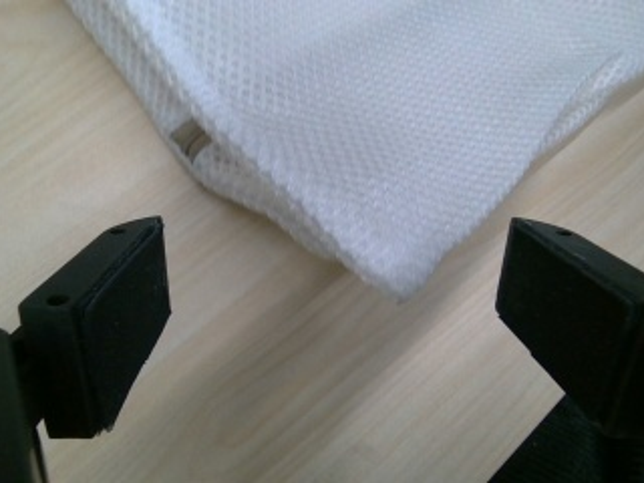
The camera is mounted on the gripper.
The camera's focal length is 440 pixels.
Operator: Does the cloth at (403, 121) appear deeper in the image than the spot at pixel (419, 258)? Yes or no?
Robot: yes
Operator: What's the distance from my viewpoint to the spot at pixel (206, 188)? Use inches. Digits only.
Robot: 6.6
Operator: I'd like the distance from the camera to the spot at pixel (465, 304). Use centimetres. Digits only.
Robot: 17.2
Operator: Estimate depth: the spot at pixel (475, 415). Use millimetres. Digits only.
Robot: 163
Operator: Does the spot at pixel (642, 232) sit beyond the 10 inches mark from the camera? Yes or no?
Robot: no
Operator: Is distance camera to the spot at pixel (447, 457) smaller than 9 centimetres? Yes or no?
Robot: no
